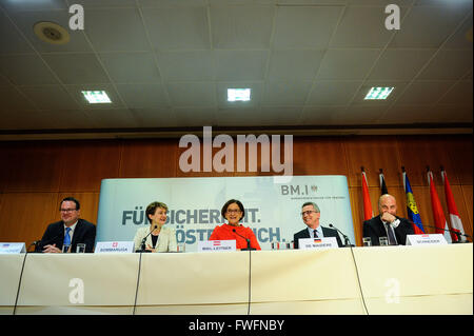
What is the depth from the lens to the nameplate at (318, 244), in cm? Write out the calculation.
Edges: (298, 244), (337, 242)
Real span across the line of sight ≈ 27.6 cm
Span in the image = √((337 - 298)² + (244 - 242)²) = 39 px
Focal length ≈ 290 px
Depth = focal length · real span / span in the image = 290 · 27.6 / 39 = 205.2 cm
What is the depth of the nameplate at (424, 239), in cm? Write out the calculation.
Edges: (406, 240), (445, 238)
Real span across the line of sight ≈ 27.3 cm
Span in the image = √((445 - 406)² + (240 - 238)²) = 39 px
Depth = focal length · real span / span in the image = 290 · 27.3 / 39 = 203.0 cm
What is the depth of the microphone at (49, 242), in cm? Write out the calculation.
Edges: (35, 244), (62, 244)
Real span across the line of sight ≈ 22.2 cm
Span in the image = 62 - 35 = 27 px
Depth = focal length · real span / span in the image = 290 · 22.2 / 27 = 238.4 cm
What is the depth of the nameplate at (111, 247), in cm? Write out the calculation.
Edges: (95, 246), (134, 247)
Real span across the line of sight ≈ 27.7 cm
Span in the image = √((134 - 95)² + (247 - 246)²) = 39 px
Depth = focal length · real span / span in the image = 290 · 27.7 / 39 = 206.0 cm
